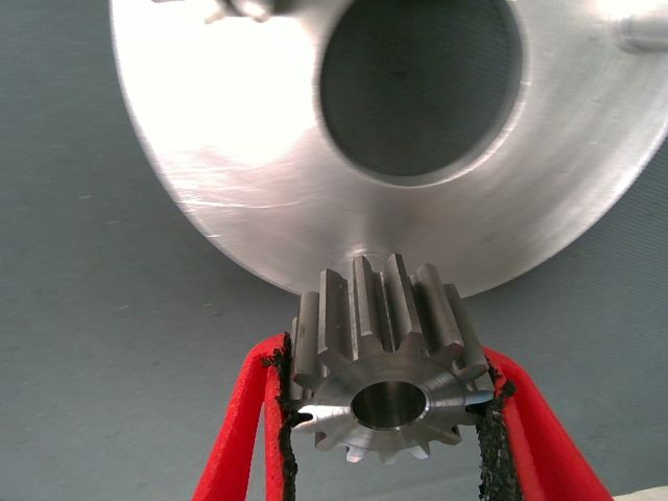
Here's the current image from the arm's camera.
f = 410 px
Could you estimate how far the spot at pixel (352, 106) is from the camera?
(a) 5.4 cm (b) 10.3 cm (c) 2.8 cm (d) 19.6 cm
(b) 10.3 cm
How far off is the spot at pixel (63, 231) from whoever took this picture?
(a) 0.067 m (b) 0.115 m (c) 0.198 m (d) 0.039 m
(b) 0.115 m
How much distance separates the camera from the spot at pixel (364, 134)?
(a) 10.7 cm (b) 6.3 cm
(a) 10.7 cm
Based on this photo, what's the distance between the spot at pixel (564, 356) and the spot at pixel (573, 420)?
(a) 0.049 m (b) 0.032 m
(a) 0.049 m
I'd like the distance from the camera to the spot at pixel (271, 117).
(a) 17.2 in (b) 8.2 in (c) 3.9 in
(c) 3.9 in
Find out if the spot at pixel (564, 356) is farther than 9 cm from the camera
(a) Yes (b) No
(a) Yes
